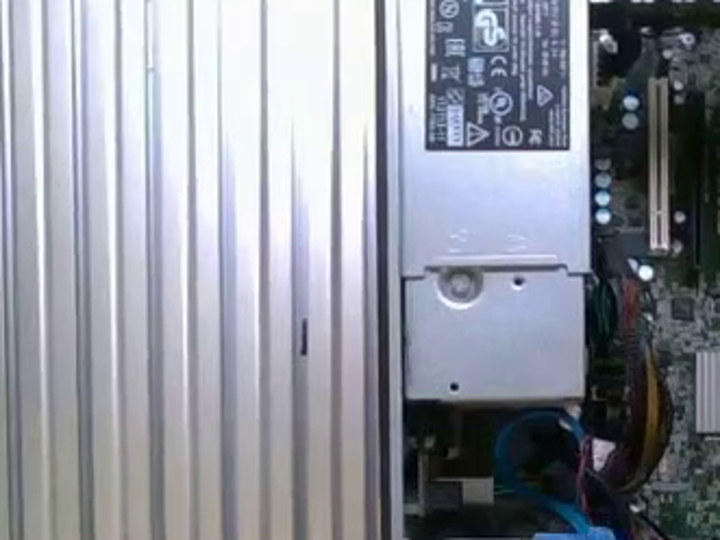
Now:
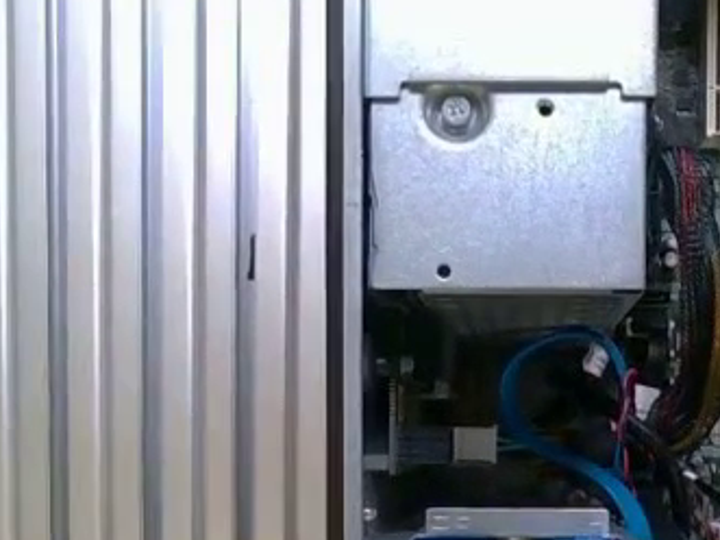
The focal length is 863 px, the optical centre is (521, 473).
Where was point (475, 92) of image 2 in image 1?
[473, 271]
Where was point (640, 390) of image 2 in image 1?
[599, 445]
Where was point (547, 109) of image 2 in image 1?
[519, 282]
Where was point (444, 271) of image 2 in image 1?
[455, 387]
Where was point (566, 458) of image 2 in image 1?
[542, 499]
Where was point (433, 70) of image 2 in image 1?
[446, 258]
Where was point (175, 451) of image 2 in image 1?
[247, 489]
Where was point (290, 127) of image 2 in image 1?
[333, 238]
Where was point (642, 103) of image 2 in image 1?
[581, 277]
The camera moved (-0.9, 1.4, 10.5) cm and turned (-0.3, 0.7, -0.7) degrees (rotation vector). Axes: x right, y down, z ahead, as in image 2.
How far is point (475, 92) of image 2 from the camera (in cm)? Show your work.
Same point in image 1: (473, 271)
Lens distortion: small
Without the rotation = (473, 271) rotated by (0.3, -0.7, 0.7) degrees = (465, 265)
Parallax in y = 265 − 92 = 173 px
Pixels from centre = 265 − 473 = -208 px
Depth = (focal length × move down − pixels from centre × move ahead) ÷ parallax = (863 × 1.4 − (-208) × 10.5) ÷ 173 = (1208.2 − (-2184)) ÷ 173 = 3392.2 ÷ 173 = 19.6 cm
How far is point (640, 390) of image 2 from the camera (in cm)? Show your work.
Same point in image 1: (599, 445)
Lens distortion: small
Without the rotation = (599, 445) rotated by (0.3, -0.7, 0.7) degrees = (589, 441)
Parallax in x = 589 − 640 = -51 px
Pixels from centre = 589 − 521 = 68 px
Depth = (focal length × move right − pixels from centre × move ahead) ÷ parallax = (863 × (-0.9) − 68 × 10.5) ÷ (-51) = (-776.7 − 714) ÷ (-51) = -1490.7 ÷ (-51) = 29.2 cm
